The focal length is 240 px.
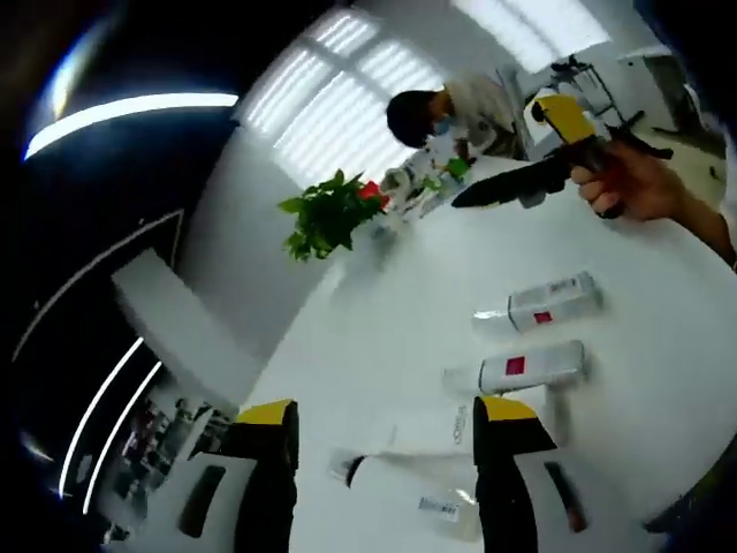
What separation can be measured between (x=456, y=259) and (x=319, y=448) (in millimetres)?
370

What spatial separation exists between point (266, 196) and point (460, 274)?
2464 mm

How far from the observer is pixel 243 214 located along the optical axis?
234.3 cm

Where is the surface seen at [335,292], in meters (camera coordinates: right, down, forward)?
(-0.173, 0.002, 0.925)

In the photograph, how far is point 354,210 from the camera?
0.724m

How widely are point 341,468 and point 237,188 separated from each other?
2.836 m

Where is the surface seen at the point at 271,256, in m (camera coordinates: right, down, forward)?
(-1.242, -0.397, 2.551)

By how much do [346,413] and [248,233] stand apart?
8.938ft

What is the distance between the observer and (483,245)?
0.369 m

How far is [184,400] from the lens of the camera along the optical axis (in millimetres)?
3403

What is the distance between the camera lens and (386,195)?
1.358 meters

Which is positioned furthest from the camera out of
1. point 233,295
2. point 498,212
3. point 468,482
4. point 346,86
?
point 233,295

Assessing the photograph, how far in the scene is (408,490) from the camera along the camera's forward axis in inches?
4.83

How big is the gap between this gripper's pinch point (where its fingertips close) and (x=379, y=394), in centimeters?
18.8

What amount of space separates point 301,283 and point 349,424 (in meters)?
2.556

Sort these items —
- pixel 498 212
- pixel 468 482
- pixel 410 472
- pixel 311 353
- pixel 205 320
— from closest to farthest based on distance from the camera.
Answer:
1. pixel 468 482
2. pixel 410 472
3. pixel 498 212
4. pixel 311 353
5. pixel 205 320

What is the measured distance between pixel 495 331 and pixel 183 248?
4.020 m

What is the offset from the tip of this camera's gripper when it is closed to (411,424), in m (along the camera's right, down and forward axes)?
(0.033, 0.083, 0.094)

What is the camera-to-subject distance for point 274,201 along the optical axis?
87.69 inches

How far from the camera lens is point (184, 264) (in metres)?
2.872

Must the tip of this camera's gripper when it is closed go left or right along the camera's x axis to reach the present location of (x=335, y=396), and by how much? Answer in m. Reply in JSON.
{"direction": "left", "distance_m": 0.071}

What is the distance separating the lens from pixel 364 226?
0.831 m

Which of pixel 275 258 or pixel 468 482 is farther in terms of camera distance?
pixel 275 258

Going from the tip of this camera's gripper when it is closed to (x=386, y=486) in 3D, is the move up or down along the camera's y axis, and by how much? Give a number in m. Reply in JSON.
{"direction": "down", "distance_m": 0.091}

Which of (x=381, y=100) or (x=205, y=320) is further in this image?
(x=205, y=320)

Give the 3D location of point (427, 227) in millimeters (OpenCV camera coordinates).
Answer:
(131, -179, 659)

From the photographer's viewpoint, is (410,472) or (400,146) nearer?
(410,472)
